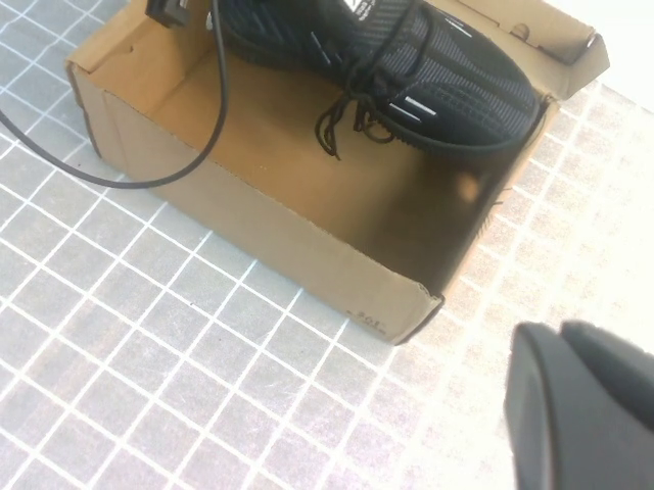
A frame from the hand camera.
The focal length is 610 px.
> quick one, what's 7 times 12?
7 times 12 is 84.
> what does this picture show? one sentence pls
A black shoe in an open cardboard box on a tiled floor, seen from above.
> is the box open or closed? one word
Open
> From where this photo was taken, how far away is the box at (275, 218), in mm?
About 451 mm
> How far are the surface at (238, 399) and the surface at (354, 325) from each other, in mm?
About 116 mm
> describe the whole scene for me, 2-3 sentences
An open cardboard box sits on a tiled floor with a dark lace-up shoe resting in it. A dark cable loops in from the left, and a blurry dark grey object, probably part of the gripper, shows at the lower right. The right side of the floor is washed out by bright light.
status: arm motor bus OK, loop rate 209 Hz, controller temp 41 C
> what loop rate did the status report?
209 Hz
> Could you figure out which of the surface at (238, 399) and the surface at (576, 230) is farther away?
The surface at (576, 230)
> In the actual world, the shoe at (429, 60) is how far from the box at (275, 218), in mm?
About 174 mm
